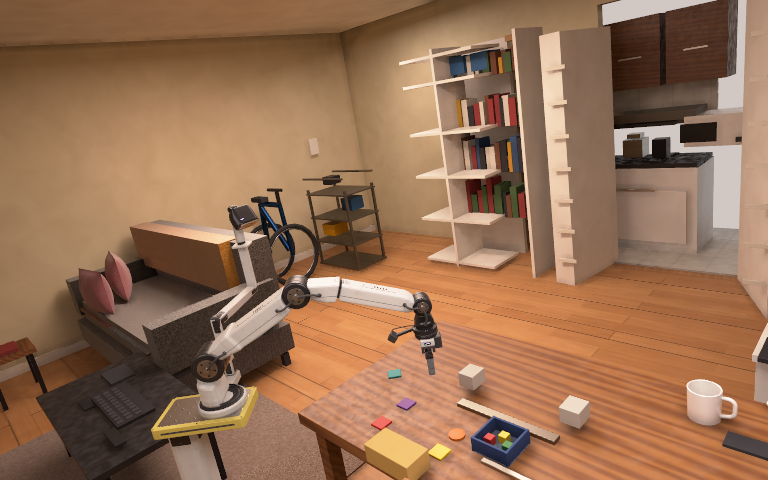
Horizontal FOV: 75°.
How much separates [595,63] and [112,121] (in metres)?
4.37

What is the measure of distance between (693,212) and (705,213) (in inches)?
10.69

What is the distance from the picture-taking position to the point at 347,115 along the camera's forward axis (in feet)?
22.07

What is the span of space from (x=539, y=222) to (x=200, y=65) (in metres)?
3.84

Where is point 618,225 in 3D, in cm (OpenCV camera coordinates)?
(226.5, -14.0, 480.5)

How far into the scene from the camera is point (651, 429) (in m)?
1.39

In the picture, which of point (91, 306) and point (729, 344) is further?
point (91, 306)

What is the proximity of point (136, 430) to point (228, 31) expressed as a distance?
13.529 feet

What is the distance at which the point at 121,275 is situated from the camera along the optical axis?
4.12m

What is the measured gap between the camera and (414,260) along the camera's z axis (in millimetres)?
5596

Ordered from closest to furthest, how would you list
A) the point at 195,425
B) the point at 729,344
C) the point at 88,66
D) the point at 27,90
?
the point at 195,425 → the point at 729,344 → the point at 27,90 → the point at 88,66

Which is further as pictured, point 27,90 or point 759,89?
point 27,90

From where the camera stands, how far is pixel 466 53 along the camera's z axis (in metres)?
4.82

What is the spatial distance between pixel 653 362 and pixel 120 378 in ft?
10.52

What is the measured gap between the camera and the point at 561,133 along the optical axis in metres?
3.93

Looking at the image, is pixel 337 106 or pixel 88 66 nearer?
pixel 88 66

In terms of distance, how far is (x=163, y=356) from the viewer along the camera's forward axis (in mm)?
3014

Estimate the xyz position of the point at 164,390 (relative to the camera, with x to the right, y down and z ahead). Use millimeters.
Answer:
(-1222, 838, 2770)

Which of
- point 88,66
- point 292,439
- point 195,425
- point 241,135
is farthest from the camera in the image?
point 241,135

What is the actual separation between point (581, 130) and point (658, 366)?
76.72 inches

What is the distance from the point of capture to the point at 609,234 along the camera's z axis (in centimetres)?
447.5

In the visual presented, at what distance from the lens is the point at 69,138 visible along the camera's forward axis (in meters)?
4.51

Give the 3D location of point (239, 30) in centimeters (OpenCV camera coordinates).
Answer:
(-150.7, -218.4, 518.8)
